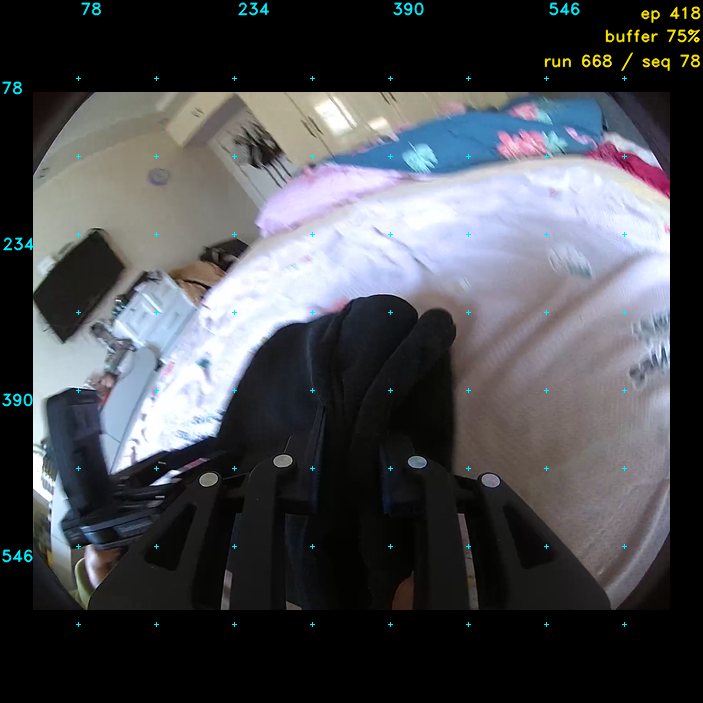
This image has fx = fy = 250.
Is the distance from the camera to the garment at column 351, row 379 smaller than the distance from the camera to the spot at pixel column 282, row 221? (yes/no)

yes

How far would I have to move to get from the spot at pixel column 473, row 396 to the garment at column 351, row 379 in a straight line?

roughly 9.5 cm

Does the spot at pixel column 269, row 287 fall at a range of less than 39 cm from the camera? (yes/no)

no

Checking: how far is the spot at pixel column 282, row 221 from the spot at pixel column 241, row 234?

roughly 194.5 cm

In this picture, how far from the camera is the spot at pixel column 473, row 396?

roughly 16.3 cm

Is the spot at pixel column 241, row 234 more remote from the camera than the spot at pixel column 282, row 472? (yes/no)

yes

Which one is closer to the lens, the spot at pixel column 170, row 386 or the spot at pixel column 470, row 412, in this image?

the spot at pixel column 470, row 412

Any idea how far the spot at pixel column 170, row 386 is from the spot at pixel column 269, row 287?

roughly 36.4 cm

